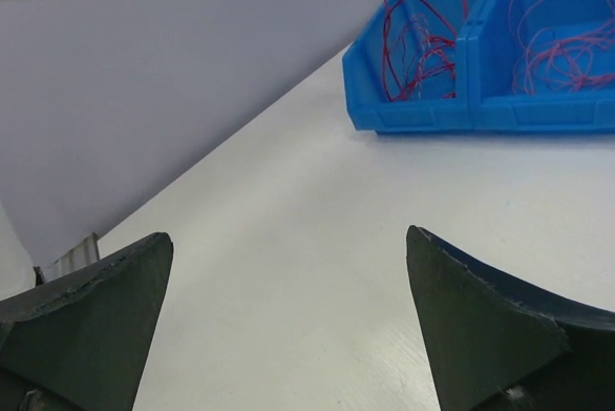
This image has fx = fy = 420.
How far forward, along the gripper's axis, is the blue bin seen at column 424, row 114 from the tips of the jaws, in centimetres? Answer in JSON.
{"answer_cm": 28.0}
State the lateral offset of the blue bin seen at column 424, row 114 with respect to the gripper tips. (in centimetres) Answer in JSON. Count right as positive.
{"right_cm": 14.4}
